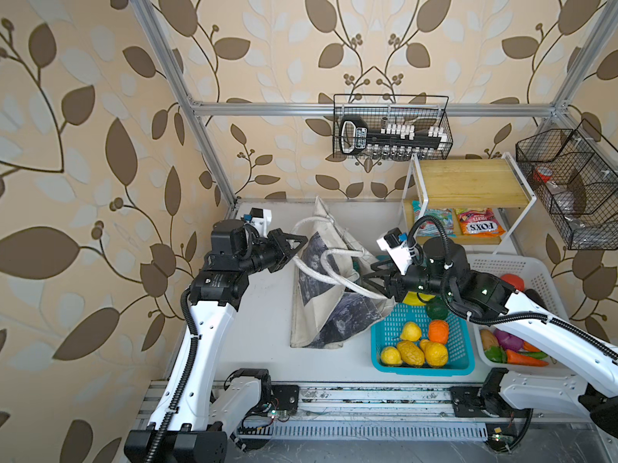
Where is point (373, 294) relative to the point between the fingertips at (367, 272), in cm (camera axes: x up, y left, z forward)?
-5.4, -1.6, 0.7
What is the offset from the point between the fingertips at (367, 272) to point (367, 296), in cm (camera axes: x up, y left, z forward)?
-5.7, -0.2, 0.7
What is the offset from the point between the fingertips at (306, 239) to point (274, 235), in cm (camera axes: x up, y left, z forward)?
1.3, 5.3, -9.3
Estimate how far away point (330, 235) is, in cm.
80.1
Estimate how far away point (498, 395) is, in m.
0.638
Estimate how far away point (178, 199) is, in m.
0.916
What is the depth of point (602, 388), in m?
0.417
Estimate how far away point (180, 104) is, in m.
0.905
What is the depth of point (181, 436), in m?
0.368
